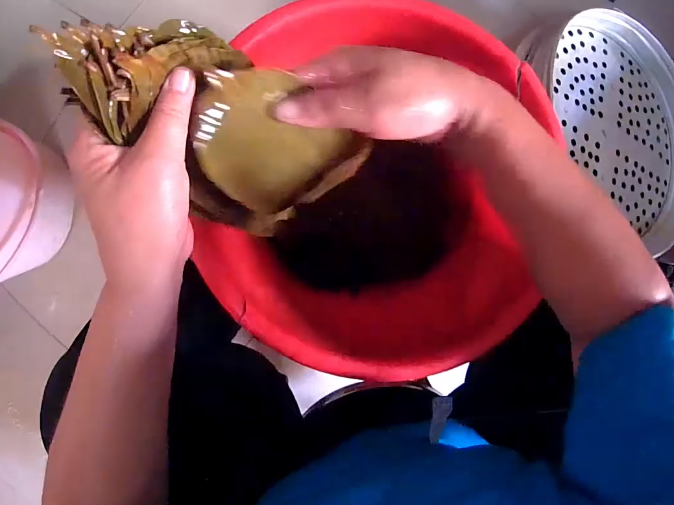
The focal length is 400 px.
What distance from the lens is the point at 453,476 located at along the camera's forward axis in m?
0.226

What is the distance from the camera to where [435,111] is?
214 millimetres

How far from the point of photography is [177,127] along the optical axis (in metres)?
0.180

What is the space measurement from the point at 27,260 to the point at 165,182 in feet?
1.603

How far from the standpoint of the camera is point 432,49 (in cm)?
35.0

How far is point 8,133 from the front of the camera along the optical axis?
44.7 cm

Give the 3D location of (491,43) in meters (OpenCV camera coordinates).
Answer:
(0.160, -0.210, 0.341)

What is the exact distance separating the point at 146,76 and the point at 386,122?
12.8cm

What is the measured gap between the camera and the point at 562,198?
0.734 feet

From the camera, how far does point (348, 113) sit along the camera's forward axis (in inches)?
8.25

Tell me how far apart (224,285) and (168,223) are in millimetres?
180

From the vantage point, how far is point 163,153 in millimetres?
175

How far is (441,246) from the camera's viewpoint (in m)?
0.575

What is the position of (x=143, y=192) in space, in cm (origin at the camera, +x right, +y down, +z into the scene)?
(-9.1, -3.0, 17.3)

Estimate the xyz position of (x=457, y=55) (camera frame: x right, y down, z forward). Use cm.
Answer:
(12.4, -19.5, 35.0)
